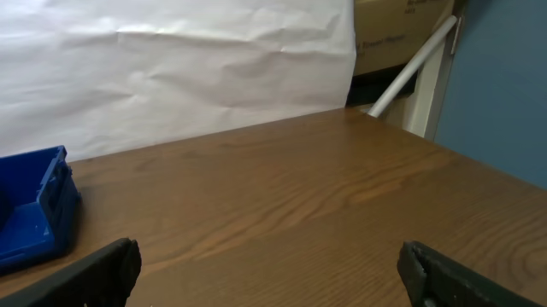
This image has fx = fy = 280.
How far from the camera would you say point (346, 258) is?
Answer:
12.3 in.
does the camera sit more than 40 in from point (167, 191)
Answer:
Nope.
Less than 40 in between the lens and point (381, 27)?
Answer:
Yep.
Estimate depth: point (343, 96).
Answer:
28.6 in.
From the camera, how far is point (62, 21)?
Answer:
17.1 in.
In this picture, how far from the camera is point (228, 206)?
Answer:
15.8 in.
What depth would a depth sensor at the camera report for point (52, 189)?
Answer:
13.1 in.
Straight-line distance, point (381, 27) to point (52, 189)?
Answer:
28.5 in.
